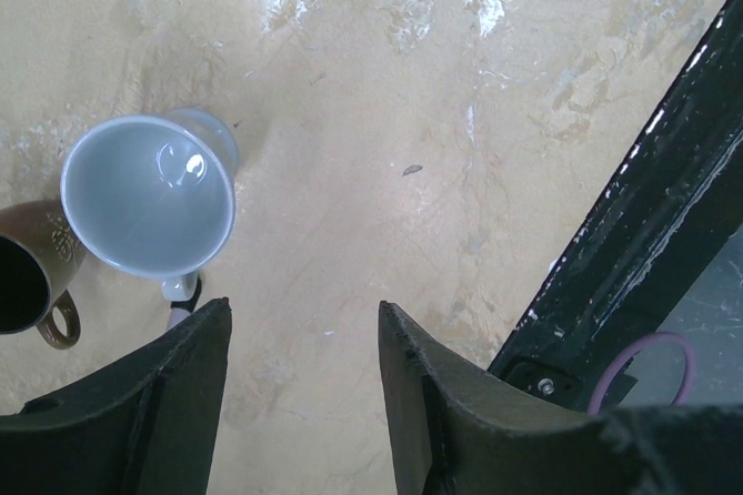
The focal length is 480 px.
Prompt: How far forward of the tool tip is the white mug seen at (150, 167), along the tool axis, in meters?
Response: Approx. 0.151 m.

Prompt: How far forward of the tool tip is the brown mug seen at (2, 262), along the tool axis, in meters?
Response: Approx. 0.110 m.

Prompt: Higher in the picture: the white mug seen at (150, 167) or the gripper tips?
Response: In the picture, the white mug seen at (150, 167) appears higher than the gripper tips.

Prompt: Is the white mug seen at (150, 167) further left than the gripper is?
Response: Yes.

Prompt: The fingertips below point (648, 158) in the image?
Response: Yes.

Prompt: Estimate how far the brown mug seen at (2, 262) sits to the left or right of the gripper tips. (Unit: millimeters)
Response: For the brown mug seen at (2, 262): 204 mm to the left.

